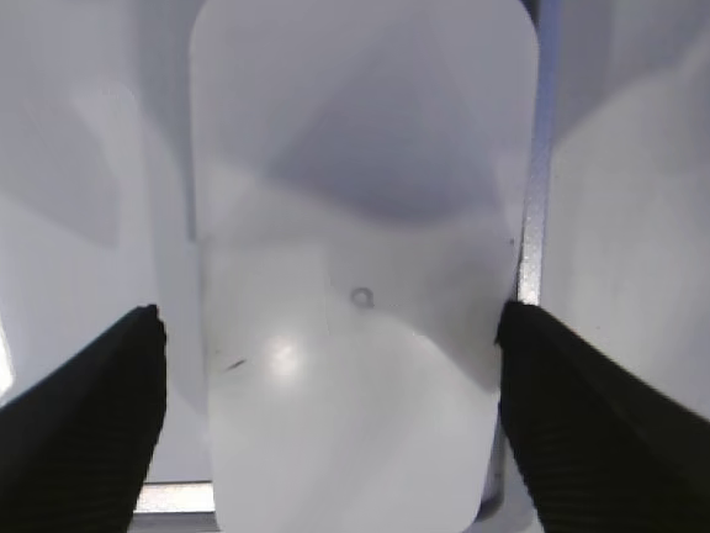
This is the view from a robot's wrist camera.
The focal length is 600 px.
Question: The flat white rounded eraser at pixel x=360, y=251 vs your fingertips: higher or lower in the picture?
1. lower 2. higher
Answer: 2.

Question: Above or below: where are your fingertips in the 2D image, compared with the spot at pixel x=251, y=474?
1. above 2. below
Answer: 1.

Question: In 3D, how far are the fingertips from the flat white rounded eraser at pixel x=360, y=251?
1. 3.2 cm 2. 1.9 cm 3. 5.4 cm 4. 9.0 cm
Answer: 2.

